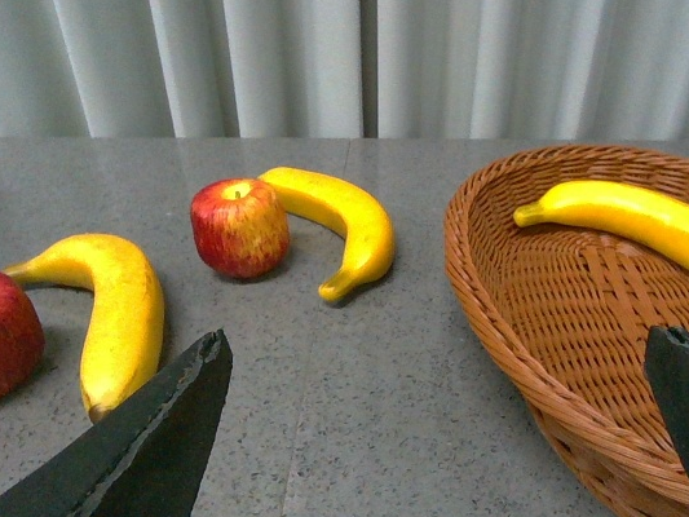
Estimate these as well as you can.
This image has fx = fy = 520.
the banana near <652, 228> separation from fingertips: 34 centimeters
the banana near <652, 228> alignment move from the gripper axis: right by 19 centimeters; down by 12 centimeters
